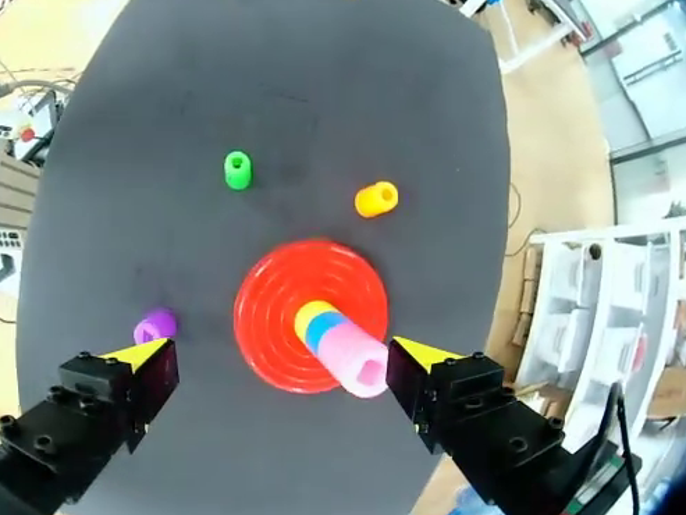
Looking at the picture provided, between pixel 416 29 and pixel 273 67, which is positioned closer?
pixel 273 67

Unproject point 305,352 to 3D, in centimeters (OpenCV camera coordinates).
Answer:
(-3.8, 10.2, 30.1)

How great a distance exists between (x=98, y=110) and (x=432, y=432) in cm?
44.5

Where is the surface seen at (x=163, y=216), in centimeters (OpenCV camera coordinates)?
(-19.4, -4.4, 27.6)

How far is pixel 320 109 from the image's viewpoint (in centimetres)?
32.8

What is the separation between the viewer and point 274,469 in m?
0.314

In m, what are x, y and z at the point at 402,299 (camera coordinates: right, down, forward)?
(0.075, 0.052, 0.359)

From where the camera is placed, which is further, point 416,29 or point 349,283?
point 416,29

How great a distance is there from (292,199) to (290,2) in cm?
31.9

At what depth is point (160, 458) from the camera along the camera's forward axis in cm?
27.0

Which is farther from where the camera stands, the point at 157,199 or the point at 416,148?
the point at 416,148

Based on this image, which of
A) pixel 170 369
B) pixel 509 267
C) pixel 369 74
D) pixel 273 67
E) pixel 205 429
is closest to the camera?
pixel 170 369

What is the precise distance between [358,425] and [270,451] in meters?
0.119

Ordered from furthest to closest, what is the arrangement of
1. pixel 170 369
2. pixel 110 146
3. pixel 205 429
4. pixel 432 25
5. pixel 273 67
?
pixel 432 25 > pixel 273 67 > pixel 205 429 > pixel 110 146 > pixel 170 369

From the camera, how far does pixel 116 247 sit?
0.852 ft

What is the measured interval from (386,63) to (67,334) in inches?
22.52

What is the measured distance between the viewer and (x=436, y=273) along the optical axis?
1.223 feet

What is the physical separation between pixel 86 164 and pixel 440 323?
49.9 centimetres

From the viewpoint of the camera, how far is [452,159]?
38.3cm

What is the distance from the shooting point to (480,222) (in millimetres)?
395

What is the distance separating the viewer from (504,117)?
42.2 cm

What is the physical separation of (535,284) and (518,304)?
15.0 cm

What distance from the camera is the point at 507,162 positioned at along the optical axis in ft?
1.372
